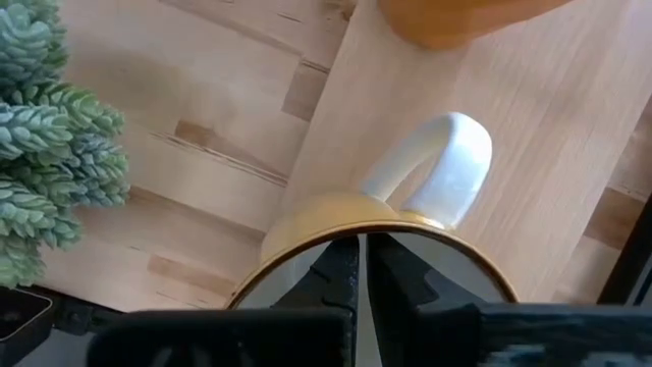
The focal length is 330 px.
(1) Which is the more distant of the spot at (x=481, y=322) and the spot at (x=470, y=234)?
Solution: the spot at (x=470, y=234)
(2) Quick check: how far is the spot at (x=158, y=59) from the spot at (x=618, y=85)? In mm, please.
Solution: roughly 305mm
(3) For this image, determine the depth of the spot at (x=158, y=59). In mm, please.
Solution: roughly 224mm
